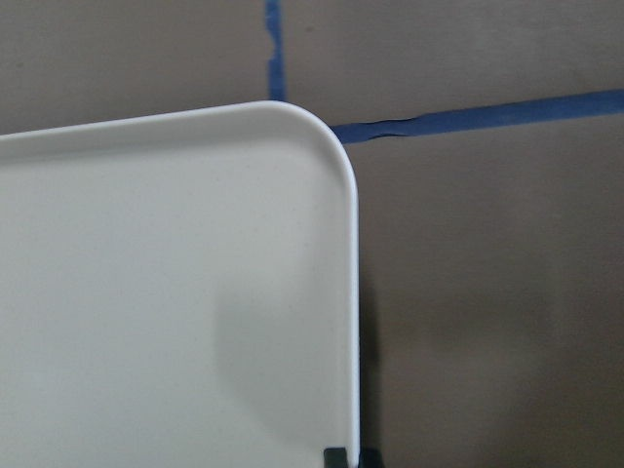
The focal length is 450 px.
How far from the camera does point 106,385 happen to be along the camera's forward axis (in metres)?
0.22

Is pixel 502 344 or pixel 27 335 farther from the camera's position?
pixel 27 335

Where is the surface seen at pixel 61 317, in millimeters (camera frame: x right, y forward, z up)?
(-125, 225, -42)

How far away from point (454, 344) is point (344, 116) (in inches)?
4.95

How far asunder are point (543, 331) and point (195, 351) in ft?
0.51

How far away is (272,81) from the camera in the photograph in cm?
24.9

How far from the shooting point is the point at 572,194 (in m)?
0.20

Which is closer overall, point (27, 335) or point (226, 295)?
point (226, 295)

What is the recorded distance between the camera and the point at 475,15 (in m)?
0.21

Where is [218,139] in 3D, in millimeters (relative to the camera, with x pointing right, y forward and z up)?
(-43, 205, 42)

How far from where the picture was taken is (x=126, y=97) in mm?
285

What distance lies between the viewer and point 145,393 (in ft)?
0.69

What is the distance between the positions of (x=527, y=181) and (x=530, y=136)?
20 millimetres

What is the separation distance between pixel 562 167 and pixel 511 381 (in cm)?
9.9

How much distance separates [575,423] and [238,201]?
0.18 m

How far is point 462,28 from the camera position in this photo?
0.21m

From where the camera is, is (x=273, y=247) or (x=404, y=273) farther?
(x=404, y=273)

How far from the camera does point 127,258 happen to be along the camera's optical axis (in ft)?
0.71

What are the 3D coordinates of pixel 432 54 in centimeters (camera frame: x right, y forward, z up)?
(5.8, 21.9, 8.7)

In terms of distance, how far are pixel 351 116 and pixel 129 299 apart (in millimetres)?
142

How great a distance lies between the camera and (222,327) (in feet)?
0.66
